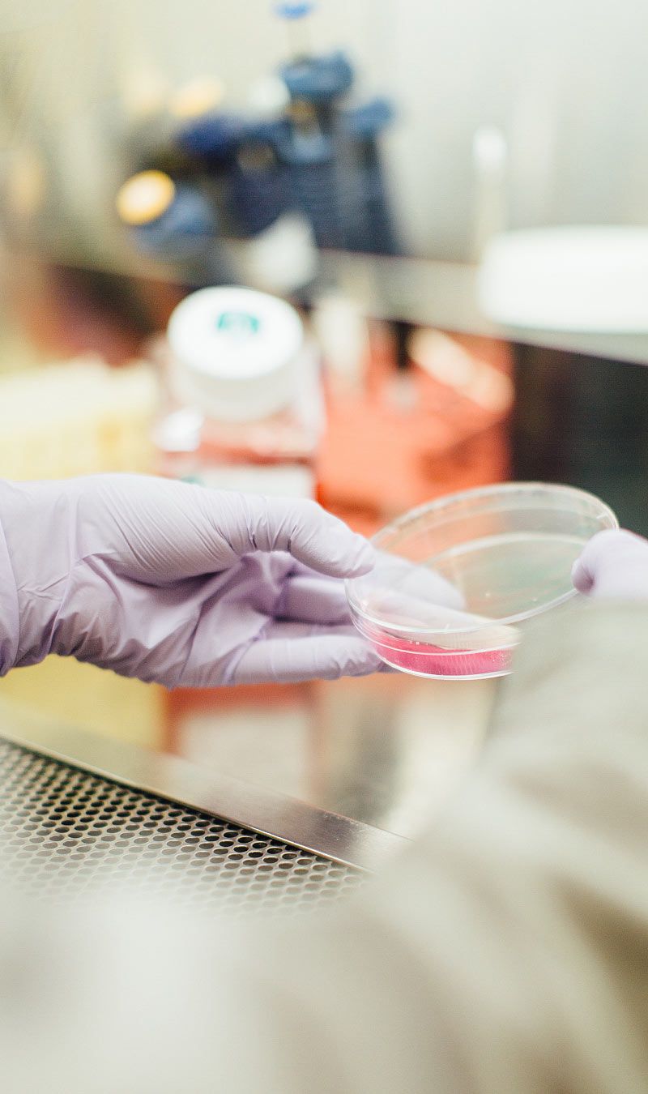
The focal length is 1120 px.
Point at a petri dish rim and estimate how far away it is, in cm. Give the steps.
Pixel: (475, 497)
Endpoints: (351, 606), (595, 497)
Size in the image = √((595 - 351)² + (606 - 497)²) = 267 px
Physical size ≈ 9.8 cm
Depth = focal length · physical size / size in the image = 1120 · 9.8 / 267 = 41.1 cm
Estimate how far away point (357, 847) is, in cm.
31.9
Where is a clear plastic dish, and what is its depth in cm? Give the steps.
Pixel: (473, 577)
Endpoints: (368, 640), (595, 497)
Size in the image = √((595 - 368)² + (640 - 497)²) = 268 px
Physical size ≈ 9.6 cm
Depth = focal length · physical size / size in the image = 1120 · 9.6 / 268 = 40.1 cm
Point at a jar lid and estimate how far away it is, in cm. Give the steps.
Pixel: (235, 352)
Endpoints: (186, 297), (284, 406)
Size in the image = √((284 - 186)² + (406 - 297)²) = 147 px
Physical size ≈ 7.0 cm
Depth = focal length · physical size / size in the image = 1120 · 7.0 / 147 = 53.3 cm
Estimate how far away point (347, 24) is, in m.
0.602
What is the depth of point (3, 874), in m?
0.318
